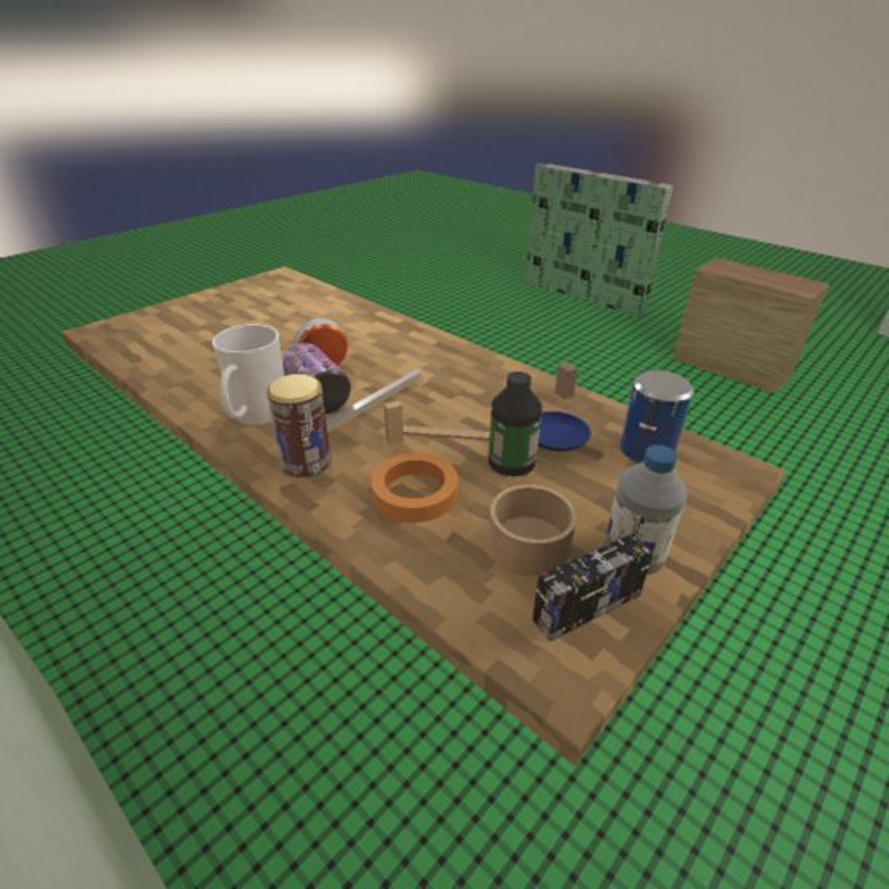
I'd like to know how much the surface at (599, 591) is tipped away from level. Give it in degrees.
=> 90 degrees
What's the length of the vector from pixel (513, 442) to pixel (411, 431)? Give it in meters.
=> 0.174 m
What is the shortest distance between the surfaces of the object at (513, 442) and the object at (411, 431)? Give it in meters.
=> 0.022 m
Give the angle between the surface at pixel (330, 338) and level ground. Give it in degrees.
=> 89 degrees
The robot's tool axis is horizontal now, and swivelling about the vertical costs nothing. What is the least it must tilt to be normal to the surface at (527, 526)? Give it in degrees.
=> 89 degrees
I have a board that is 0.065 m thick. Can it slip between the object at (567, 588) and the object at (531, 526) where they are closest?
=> no
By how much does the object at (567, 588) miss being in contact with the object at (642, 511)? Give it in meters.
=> 0.010 m
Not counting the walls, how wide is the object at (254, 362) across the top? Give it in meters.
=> 0.085 m
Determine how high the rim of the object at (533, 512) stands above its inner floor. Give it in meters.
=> 0.045 m
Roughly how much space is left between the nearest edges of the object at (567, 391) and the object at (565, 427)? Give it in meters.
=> 0.058 m
